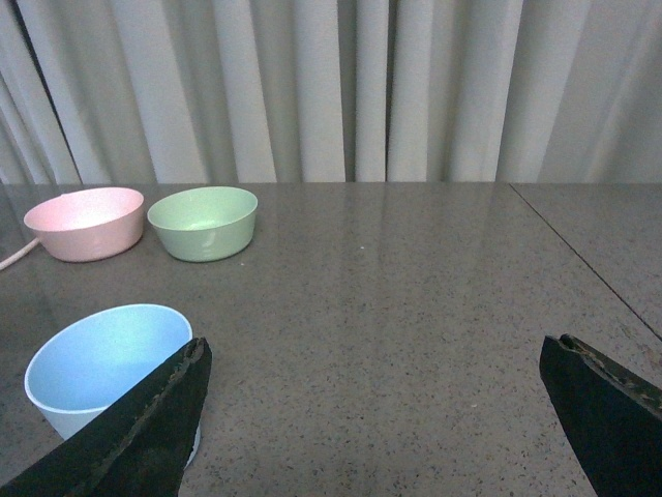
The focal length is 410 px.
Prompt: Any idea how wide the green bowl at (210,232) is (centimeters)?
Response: It's about 11.0 centimetres across.

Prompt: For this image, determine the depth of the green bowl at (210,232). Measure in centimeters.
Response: It's roughly 41.2 centimetres from the lens.

